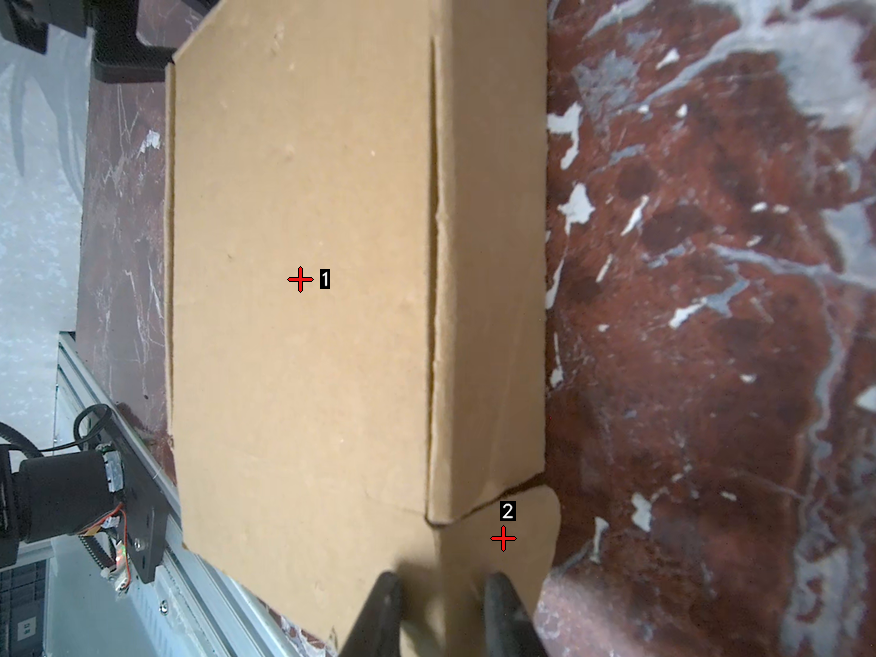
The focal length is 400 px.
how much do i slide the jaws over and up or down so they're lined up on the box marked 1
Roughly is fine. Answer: left by 0.04 meters / up by 0.06 meters
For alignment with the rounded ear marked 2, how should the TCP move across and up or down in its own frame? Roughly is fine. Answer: right by 0.02 meters / up by 0.01 meters
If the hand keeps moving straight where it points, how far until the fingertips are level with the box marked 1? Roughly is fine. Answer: 0.05 meters
